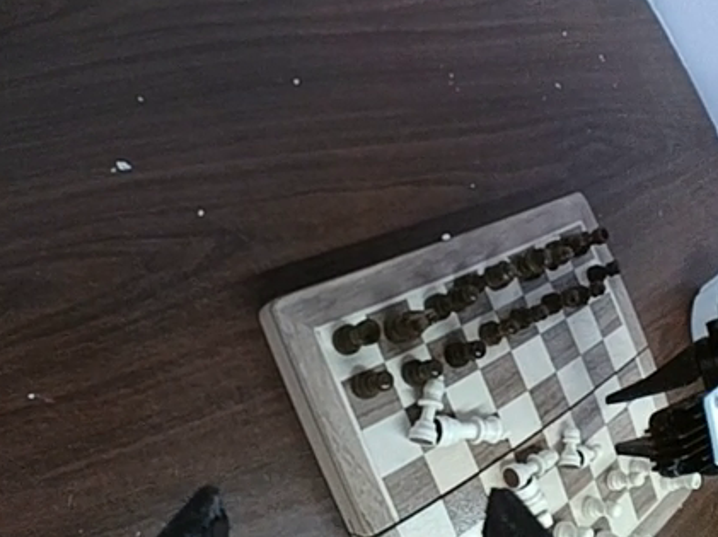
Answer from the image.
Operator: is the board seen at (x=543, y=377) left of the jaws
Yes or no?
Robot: No.
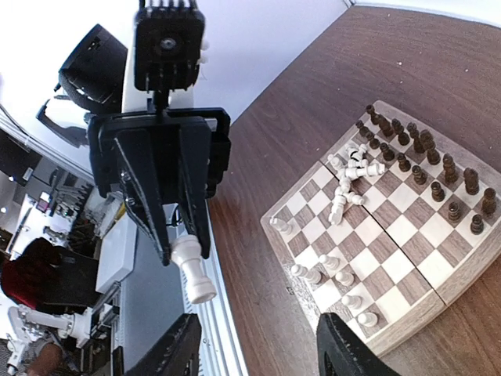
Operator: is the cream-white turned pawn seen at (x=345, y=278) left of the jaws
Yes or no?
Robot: No.
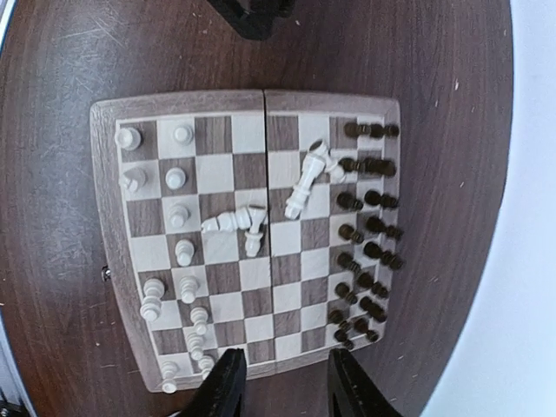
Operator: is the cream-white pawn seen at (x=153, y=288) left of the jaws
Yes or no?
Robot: Yes.
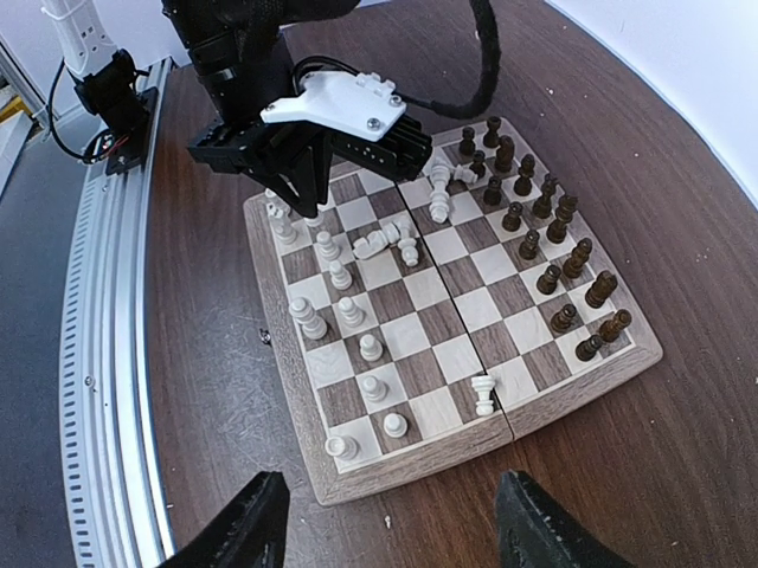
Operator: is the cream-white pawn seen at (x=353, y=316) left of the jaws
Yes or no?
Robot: Yes.
